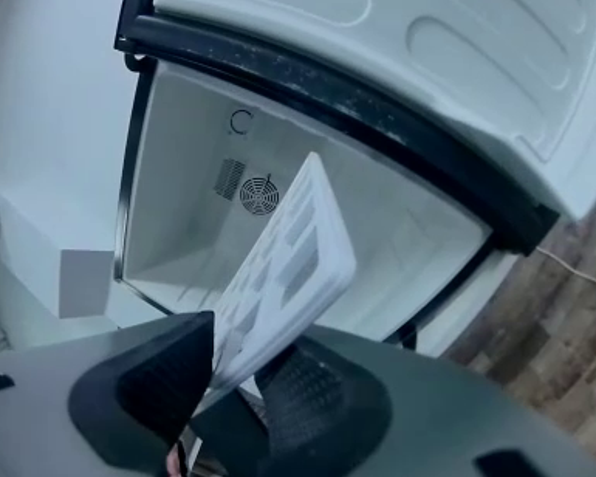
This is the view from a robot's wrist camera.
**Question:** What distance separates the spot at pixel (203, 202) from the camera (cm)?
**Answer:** approximately 48.1 cm

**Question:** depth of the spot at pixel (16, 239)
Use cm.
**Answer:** approximately 53.3 cm

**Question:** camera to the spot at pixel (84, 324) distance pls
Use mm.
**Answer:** approximately 951 mm

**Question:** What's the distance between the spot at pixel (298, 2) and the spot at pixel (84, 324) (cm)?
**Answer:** approximately 160.6 cm

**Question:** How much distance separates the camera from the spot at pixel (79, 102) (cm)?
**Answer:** approximately 47.9 cm

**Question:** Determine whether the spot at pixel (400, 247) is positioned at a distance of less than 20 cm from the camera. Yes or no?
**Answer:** no

